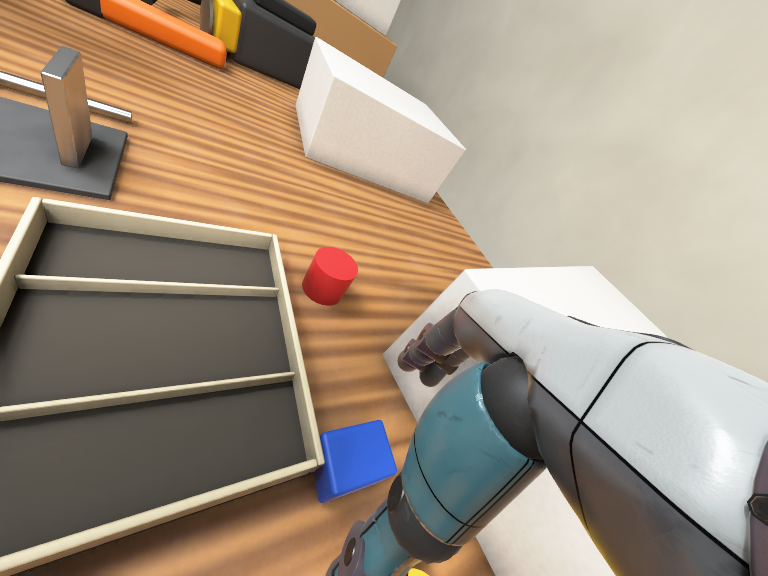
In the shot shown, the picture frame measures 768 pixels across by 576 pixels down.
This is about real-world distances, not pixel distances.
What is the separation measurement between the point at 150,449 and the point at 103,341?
9.2cm

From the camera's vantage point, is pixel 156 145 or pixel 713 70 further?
pixel 713 70

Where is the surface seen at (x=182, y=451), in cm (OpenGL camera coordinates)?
(-14.1, -11.4, -20.1)

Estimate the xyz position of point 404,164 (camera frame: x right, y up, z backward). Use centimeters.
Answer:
(4.8, 28.8, -67.1)

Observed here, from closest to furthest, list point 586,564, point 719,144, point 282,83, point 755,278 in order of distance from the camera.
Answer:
1. point 586,564
2. point 755,278
3. point 719,144
4. point 282,83

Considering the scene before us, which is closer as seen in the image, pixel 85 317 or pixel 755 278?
pixel 85 317

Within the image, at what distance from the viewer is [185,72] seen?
584mm

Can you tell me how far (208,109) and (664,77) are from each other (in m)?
1.041

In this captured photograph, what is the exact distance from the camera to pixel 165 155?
398mm

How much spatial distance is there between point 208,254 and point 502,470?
0.340m

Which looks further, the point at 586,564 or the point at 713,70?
the point at 713,70

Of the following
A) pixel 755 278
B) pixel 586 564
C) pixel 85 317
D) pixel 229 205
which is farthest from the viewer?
pixel 755 278

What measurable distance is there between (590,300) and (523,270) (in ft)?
0.436

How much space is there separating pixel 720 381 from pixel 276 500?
0.848 feet

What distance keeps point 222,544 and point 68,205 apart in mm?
300

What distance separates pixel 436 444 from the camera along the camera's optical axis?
93mm

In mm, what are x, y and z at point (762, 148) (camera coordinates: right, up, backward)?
(761, 281, -579)

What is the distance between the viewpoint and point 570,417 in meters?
0.067

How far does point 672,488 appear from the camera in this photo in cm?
4.8

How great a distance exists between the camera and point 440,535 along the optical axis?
3.66 inches

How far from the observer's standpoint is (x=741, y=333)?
588mm

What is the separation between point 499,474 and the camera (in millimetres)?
83

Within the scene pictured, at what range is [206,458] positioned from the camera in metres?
0.205
